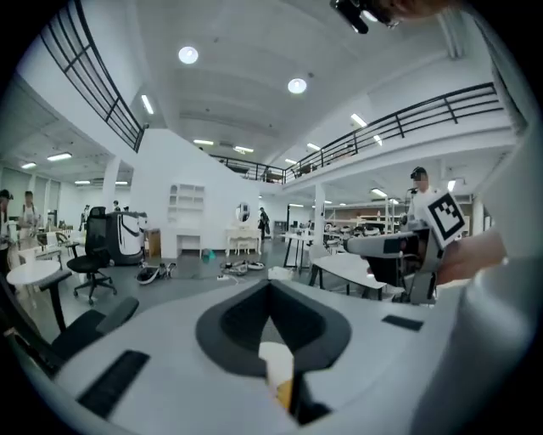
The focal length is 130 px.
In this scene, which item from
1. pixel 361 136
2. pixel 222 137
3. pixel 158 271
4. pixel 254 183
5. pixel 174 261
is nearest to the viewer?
pixel 158 271

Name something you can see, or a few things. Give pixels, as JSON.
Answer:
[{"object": "white seat", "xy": [274, 361]}]

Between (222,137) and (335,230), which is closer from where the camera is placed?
(335,230)

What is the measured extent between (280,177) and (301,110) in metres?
3.250

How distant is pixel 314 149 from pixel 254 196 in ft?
18.192

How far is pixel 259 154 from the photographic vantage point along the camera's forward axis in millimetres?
8336

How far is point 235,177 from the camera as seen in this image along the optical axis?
12.481 feet

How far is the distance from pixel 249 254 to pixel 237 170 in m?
3.746

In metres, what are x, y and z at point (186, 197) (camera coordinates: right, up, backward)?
(-2.248, 0.505, -3.061)

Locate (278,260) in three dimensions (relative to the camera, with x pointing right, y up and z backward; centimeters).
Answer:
(23.4, -117.6, -328.9)

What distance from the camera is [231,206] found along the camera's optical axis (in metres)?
3.718

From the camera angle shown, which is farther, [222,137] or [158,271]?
[222,137]

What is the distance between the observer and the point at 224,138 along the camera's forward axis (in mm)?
6645

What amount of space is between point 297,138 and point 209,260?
5852 millimetres

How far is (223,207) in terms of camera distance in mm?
3599

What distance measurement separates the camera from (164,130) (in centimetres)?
268.0

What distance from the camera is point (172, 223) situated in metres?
2.884

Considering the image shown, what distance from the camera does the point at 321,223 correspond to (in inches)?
153.01
